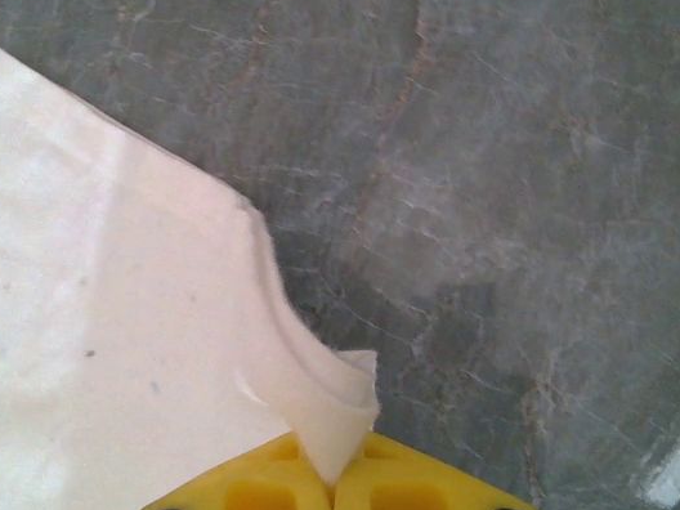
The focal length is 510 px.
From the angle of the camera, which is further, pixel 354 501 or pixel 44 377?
pixel 44 377

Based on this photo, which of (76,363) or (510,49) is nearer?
(510,49)

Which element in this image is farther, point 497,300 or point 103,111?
point 103,111

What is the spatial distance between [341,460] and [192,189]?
0.459ft

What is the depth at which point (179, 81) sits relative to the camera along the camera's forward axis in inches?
7.78

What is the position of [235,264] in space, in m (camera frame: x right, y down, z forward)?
(-0.038, 0.004, 0.184)

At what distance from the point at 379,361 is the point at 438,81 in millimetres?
98

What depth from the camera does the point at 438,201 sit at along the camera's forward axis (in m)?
0.171

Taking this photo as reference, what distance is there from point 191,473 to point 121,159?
0.123 metres

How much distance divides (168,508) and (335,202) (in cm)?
12.8

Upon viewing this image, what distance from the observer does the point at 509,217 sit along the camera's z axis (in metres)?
0.165

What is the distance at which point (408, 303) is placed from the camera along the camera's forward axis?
169 mm

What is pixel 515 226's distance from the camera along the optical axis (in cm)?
16.4

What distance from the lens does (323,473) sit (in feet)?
0.237

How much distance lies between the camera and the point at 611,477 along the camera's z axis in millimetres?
150

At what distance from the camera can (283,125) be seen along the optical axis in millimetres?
186

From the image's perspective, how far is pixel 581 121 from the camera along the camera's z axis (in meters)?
0.163

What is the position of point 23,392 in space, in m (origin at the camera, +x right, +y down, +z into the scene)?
(-0.127, 0.055, 0.198)

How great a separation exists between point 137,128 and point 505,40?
0.142 meters

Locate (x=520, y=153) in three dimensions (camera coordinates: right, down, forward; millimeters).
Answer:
(60, -33, 166)

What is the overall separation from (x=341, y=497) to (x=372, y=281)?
110 mm

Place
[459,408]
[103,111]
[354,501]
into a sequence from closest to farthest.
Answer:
[354,501], [459,408], [103,111]

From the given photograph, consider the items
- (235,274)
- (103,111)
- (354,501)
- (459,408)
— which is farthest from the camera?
(103,111)
